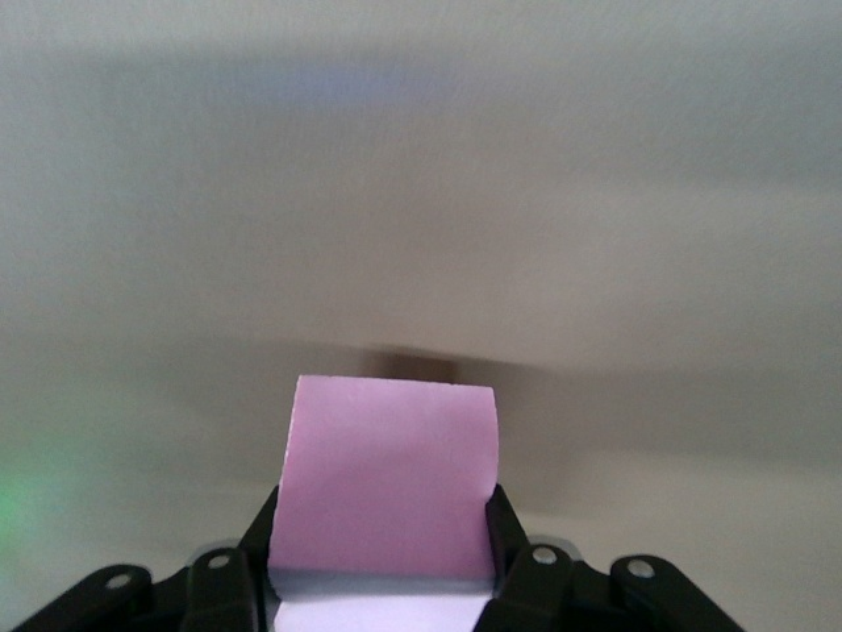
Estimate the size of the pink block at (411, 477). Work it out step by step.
Physical size ≈ 5.8 cm
Edges: (284, 471), (495, 482)
Size in pixels = sqrt((495 - 284)^2 + (482 - 471)^2) = 211 px
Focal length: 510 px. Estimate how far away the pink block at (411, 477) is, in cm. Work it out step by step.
Depth = focal length * physical size / size in pixels = 510 * 5.8 / 211 = 14.0 cm
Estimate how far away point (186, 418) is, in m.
0.22
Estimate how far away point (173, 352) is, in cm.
20.1
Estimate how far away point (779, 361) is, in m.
0.17
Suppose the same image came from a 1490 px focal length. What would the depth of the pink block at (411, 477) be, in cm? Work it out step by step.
Depth = focal length * physical size / size in pixels = 1490 * 5.8 / 211 = 41.0 cm
